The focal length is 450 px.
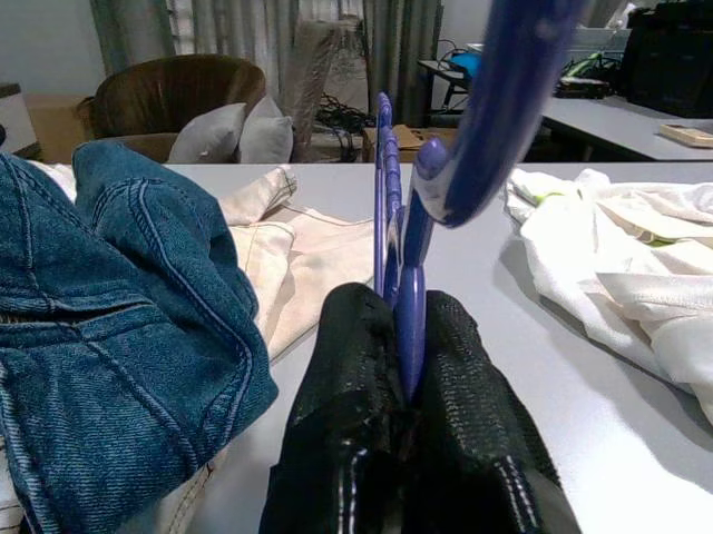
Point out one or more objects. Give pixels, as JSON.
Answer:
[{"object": "purple wire", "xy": [411, 300]}]

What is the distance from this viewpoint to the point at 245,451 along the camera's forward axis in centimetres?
23.0

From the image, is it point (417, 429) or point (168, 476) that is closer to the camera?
point (417, 429)

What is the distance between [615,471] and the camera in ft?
0.748

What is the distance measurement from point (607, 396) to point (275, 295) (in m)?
0.223

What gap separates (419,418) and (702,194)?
1.882 ft

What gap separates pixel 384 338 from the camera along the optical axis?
7.3 cm

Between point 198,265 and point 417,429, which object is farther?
point 198,265

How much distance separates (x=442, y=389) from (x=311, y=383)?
0.019 meters

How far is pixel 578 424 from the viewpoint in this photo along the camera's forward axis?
253mm

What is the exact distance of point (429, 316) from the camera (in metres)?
0.077

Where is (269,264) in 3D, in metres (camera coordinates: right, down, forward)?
(-0.066, 0.000, 0.345)

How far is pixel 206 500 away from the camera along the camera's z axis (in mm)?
207

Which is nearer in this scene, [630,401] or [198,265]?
[198,265]

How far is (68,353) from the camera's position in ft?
0.419

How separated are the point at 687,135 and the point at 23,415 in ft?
3.378

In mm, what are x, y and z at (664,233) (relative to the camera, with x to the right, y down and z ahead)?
(297, -30, 434)

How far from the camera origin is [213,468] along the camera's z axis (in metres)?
0.218
